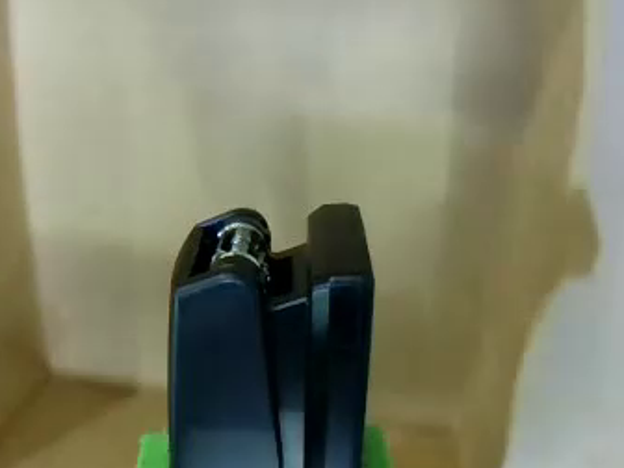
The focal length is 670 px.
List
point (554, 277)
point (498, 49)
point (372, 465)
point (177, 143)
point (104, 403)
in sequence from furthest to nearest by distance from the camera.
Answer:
point (104, 403) → point (177, 143) → point (498, 49) → point (554, 277) → point (372, 465)

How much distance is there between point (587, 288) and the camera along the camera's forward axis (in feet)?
0.789

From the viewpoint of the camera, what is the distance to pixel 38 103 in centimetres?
23.7

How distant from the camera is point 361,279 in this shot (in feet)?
0.347

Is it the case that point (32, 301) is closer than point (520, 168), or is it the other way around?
point (520, 168)

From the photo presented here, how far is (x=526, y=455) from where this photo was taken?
273 millimetres

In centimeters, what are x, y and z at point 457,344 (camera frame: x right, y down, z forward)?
(5.7, 4.1, 25.5)

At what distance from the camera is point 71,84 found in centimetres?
23.3

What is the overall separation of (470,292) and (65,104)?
16.5 centimetres

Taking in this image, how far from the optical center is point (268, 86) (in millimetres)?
227

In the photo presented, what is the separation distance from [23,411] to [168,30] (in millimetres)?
161

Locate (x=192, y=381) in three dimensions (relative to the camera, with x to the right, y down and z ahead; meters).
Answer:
(-0.020, 0.025, 0.110)

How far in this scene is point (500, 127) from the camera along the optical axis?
0.731 ft

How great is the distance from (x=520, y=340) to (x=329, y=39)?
114 millimetres

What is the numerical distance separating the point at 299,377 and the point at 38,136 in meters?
0.175

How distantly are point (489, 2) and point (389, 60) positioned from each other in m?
0.039

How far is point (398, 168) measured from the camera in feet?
0.762

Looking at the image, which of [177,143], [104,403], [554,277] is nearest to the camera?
[554,277]

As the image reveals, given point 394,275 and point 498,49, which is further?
point 394,275

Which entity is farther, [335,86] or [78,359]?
[78,359]

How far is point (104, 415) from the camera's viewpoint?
258mm

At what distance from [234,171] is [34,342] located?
0.114 meters

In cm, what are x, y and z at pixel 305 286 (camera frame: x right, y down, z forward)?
(-0.1, 0.9, 11.3)
